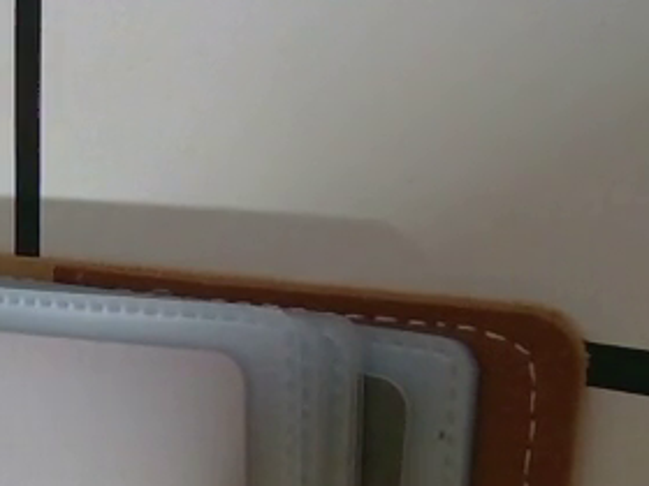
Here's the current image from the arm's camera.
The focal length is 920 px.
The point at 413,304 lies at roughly 91 mm from the camera.
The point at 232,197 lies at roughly 98 mm from the camera.
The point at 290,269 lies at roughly 96 mm from the camera.
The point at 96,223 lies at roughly 105 mm from the camera.
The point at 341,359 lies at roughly 84 mm from the camera.
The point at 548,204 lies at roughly 86 mm from the camera.
